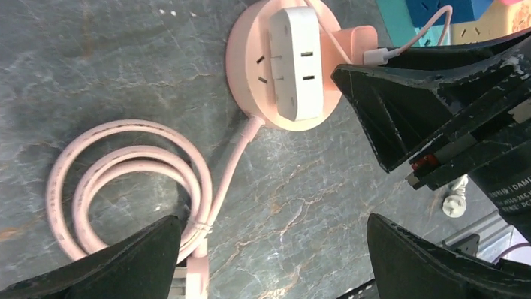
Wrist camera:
### Seen from in front of a backlit sign showing this photo, does the yellow block at (506, 19) appear to the right or left of the adapter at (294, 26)?
right

### If a fog effect that thickens with distance were added to this image, which of the yellow block at (506, 19) or the adapter would stay more clearly visible?
the adapter

### After a horizontal mirror of the image, is the adapter found to the left or right of the yellow block at (506, 19)?
right

### If the adapter is ranked as less distant from the camera than the yellow block at (506, 19), is that ranking correct or wrong?
correct

